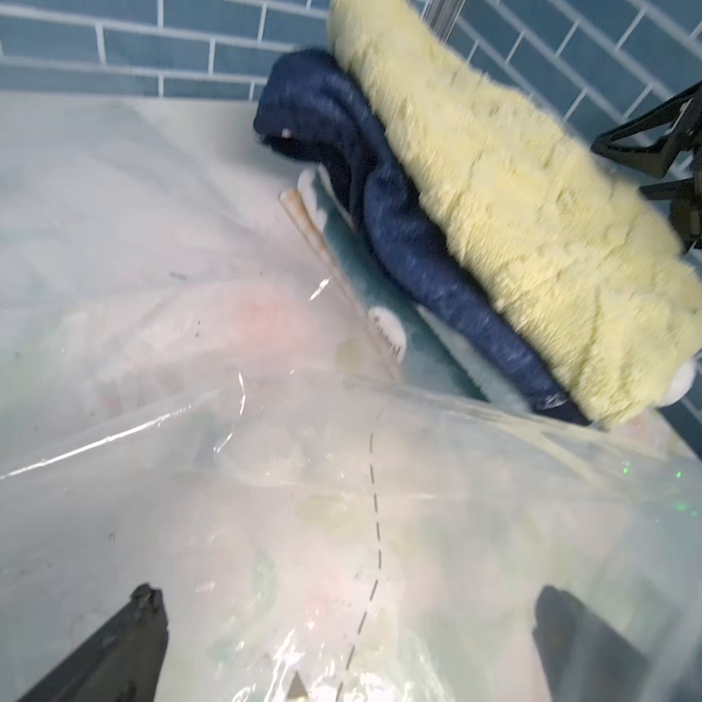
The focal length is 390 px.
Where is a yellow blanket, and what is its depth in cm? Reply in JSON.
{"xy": [570, 252], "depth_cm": 26.8}
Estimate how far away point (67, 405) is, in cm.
25.8
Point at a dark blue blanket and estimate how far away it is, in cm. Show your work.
Pixel: (312, 100)
Opposite edges: (271, 70), (550, 373)
Apparent size = sqrt((550 - 271)**2 + (373 - 70)**2) = 412 px
True size ~ 30.3 cm
Distance = focal length * true size / apparent size = 390 * 30.3 / 412 = 28.7 cm
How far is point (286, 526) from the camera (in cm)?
27.4
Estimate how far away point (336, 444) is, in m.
0.316
